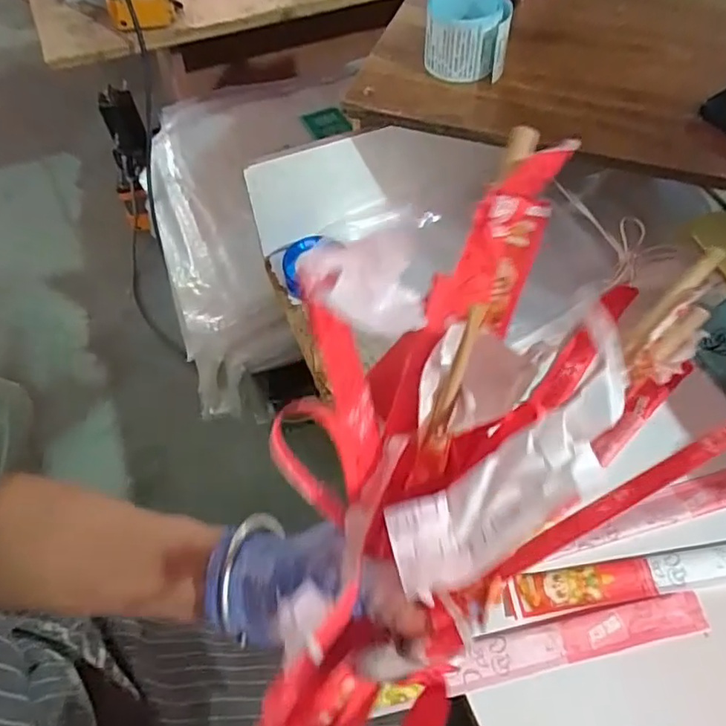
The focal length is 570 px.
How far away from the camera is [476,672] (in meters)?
0.40

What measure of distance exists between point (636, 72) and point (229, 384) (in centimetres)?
59.0

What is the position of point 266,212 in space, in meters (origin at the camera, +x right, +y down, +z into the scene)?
(-0.095, -0.152, 0.572)

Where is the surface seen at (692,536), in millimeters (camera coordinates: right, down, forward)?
(257, 133, 439)

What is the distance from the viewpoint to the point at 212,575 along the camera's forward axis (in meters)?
0.29

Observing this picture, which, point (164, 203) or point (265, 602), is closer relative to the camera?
point (265, 602)

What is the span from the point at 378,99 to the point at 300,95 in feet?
1.79

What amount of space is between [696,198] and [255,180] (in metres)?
0.49

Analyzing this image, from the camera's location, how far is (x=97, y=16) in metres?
0.95

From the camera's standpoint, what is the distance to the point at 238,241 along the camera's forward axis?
2.538 feet

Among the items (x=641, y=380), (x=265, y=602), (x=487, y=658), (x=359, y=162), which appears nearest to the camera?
(x=641, y=380)

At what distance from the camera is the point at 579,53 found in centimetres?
52.7

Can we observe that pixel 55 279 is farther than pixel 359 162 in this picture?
Yes

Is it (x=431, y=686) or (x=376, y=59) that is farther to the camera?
(x=376, y=59)

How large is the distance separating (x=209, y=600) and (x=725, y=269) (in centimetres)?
58.7

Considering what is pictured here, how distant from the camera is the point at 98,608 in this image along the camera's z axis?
0.31m

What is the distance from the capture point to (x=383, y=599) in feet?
0.77

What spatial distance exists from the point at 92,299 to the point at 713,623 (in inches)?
44.76

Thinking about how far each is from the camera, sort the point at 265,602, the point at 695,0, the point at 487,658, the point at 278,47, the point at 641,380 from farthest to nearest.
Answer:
1. the point at 278,47
2. the point at 695,0
3. the point at 487,658
4. the point at 265,602
5. the point at 641,380

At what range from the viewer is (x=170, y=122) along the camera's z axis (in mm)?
1007

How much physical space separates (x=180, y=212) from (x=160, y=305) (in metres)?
0.51

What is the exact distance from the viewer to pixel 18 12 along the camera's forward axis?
193.3 cm

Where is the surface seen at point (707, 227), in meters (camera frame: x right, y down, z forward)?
(0.369, -0.147, 0.585)
